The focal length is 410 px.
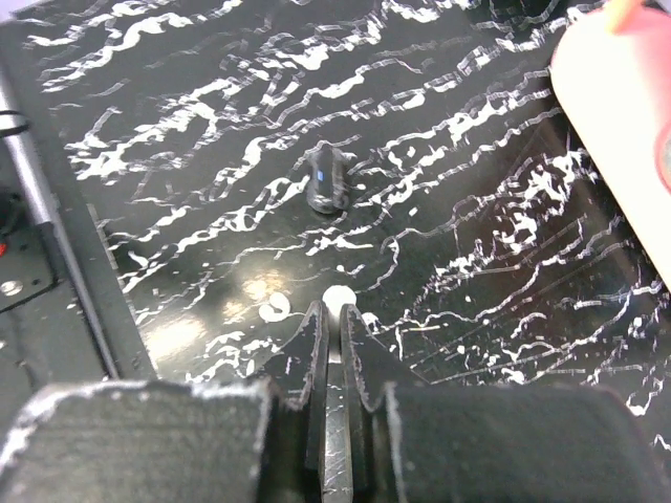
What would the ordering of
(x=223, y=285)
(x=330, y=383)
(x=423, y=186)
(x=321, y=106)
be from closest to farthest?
(x=330, y=383) < (x=223, y=285) < (x=423, y=186) < (x=321, y=106)

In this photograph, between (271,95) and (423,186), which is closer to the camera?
(423,186)

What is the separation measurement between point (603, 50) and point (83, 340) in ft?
2.007

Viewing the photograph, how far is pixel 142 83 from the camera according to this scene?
0.467 meters

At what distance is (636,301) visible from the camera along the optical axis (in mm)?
394

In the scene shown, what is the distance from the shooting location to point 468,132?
1.468ft

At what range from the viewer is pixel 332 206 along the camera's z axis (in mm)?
402

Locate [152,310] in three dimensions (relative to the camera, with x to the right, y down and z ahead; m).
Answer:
(-0.180, 0.053, 0.393)

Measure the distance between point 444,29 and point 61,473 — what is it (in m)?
0.560

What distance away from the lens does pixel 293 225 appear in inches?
16.41

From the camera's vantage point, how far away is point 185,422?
32 mm

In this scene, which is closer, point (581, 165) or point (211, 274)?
point (211, 274)

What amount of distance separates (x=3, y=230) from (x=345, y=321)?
429 mm

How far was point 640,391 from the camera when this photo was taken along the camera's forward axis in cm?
37.0

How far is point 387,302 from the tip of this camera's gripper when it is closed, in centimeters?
25.1

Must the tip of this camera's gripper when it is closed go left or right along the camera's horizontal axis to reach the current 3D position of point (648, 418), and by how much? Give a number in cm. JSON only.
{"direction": "right", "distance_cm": 2.6}

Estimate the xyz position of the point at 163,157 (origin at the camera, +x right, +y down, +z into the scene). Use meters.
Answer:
(-0.190, -0.106, 0.440)

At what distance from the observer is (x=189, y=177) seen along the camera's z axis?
433 mm

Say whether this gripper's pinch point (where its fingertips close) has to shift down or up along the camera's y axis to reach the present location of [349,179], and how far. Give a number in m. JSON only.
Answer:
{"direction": "up", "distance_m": 0.099}

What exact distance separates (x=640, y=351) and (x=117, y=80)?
2.026 feet

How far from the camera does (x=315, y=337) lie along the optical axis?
0.110 meters

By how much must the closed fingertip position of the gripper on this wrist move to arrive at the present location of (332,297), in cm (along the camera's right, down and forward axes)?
(-0.1, -0.4, 0.0)

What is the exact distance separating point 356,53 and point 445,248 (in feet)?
0.832

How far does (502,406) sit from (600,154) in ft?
1.551

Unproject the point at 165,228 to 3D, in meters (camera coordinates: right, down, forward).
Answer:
(-0.178, -0.028, 0.417)

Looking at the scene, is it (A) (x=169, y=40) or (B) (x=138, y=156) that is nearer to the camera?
(B) (x=138, y=156)

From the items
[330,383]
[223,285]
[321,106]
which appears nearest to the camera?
[330,383]
